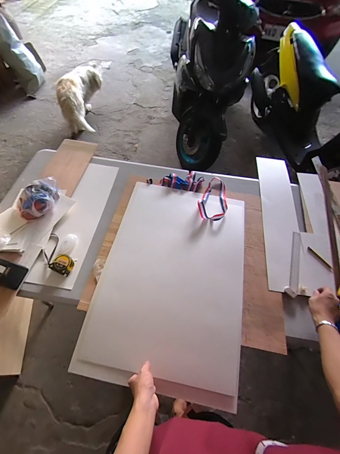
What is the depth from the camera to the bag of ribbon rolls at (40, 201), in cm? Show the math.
Edges: (17, 206), (58, 191)
Real span across the view ≈ 17.7 cm
Span in the image = √((58 - 17)² + (206 - 191)²) = 44 px
Focal length ≈ 220 px
Distance = focal length · real span / span in the image = 220 · 17.7 / 44 = 88.5 cm
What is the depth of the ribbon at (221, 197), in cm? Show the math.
Edges: (213, 176), (213, 221)
Real span across the view ≈ 19.6 cm
Span in the image = 221 - 176 = 45 px
Distance = focal length · real span / span in the image = 220 · 19.6 / 45 = 95.8 cm
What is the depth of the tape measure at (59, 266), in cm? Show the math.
Edges: (48, 263), (69, 273)
Real span across the view ≈ 8.5 cm
Span in the image = √((69 - 48)² + (273 - 263)²) = 23 px
Distance = focal length · real span / span in the image = 220 · 8.5 / 23 = 81.3 cm
